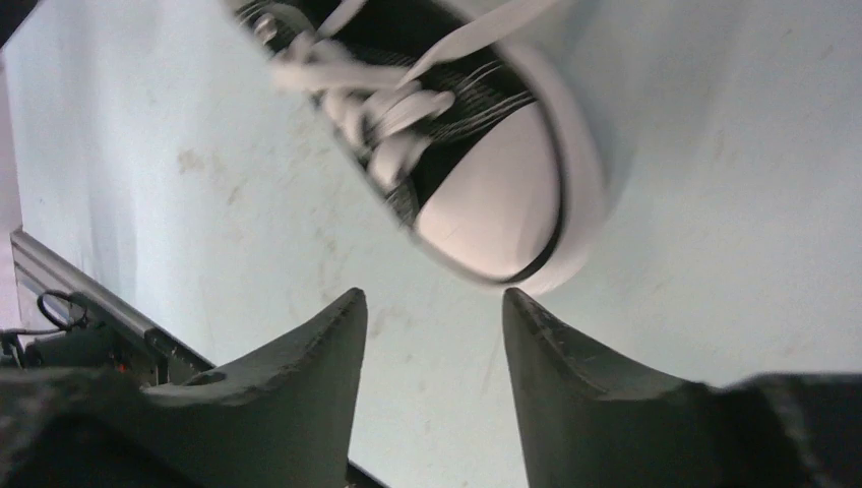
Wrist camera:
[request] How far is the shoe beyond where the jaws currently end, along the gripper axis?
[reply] 0.064 m
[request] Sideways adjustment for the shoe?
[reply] 0.006 m to the right
